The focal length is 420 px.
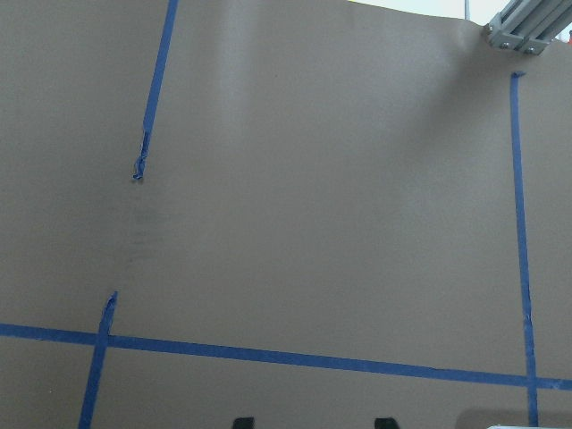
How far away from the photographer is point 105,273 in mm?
377

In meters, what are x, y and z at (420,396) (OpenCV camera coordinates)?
(0.124, 0.166, 0.383)

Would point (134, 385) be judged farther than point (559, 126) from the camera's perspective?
No

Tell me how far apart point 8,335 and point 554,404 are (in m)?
0.504

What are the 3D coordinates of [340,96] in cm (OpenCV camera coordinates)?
(5.8, -13.2, 45.3)

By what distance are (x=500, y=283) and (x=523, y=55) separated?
0.912 ft

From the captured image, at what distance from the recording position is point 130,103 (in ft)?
1.381

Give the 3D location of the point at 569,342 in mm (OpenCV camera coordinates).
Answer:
(284, 126, 414)

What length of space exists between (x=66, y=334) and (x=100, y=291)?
44 mm

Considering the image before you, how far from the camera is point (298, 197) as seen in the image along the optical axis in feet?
1.370

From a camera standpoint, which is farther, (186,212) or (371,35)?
(371,35)

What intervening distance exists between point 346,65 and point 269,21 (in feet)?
0.325

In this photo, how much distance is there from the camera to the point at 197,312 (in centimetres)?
37.8

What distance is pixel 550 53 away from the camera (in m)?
0.502

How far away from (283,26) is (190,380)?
0.380m

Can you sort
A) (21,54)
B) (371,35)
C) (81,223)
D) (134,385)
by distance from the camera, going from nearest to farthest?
(134,385) → (81,223) → (21,54) → (371,35)

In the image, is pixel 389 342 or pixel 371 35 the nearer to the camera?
pixel 389 342

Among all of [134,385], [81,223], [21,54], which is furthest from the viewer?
[21,54]

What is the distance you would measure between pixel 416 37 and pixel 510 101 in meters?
0.131

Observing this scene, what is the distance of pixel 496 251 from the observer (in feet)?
1.409

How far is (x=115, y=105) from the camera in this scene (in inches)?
16.46

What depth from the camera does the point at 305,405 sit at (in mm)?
369

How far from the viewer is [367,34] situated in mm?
477
